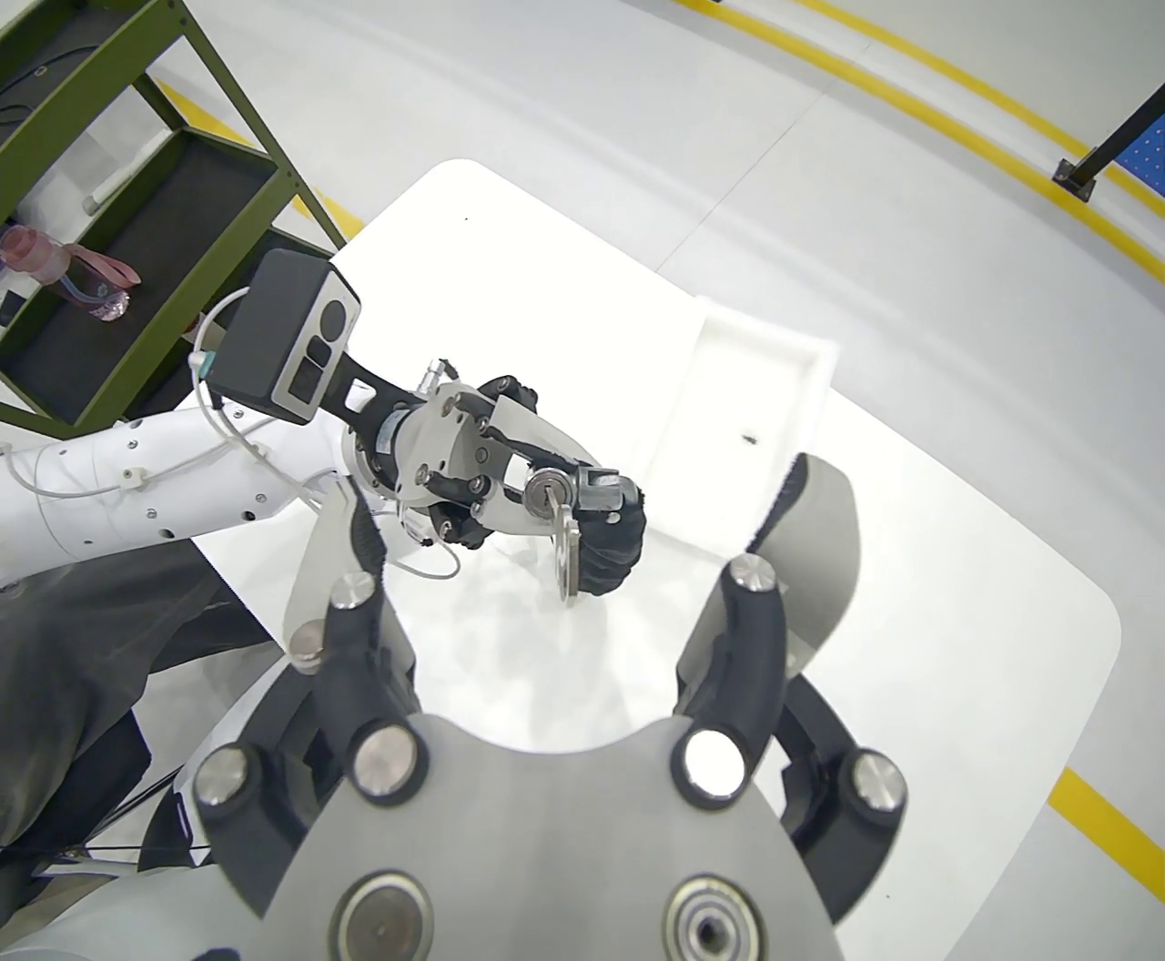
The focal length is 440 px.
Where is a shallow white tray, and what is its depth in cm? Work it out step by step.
Pixel: (765, 363)
Edge pixels: (685, 542), (772, 324)
Apparent span = sqrt((772 - 685)**2 + (542 - 324)**2) = 235 px
True span ~ 24.9 cm
Distance from the camera = focal length * true span / apparent span = 440 * 24.9 / 235 = 46.6 cm
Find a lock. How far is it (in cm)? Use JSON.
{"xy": [548, 493], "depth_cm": 19.4}
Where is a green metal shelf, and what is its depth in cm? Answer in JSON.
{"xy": [181, 180], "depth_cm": 87.1}
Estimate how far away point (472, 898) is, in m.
0.047
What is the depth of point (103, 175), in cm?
147.5
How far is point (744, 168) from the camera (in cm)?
134.9
